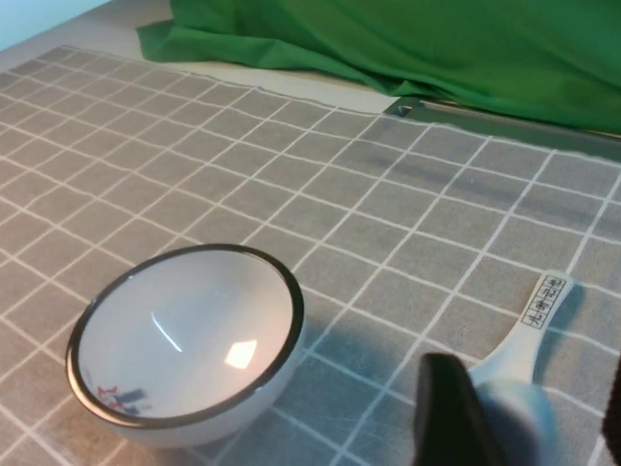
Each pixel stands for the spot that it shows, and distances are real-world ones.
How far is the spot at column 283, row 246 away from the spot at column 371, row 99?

~20.0 centimeters.

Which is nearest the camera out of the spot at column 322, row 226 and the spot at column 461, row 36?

The spot at column 322, row 226.

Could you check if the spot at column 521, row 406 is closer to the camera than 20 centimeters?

No.

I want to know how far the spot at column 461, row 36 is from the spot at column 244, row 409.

~35.9 centimeters.

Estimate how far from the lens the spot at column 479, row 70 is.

~48.2 centimeters.

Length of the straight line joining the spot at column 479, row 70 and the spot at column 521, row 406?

~30.6 centimeters.

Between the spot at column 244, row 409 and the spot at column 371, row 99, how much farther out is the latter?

~28.3 centimeters.

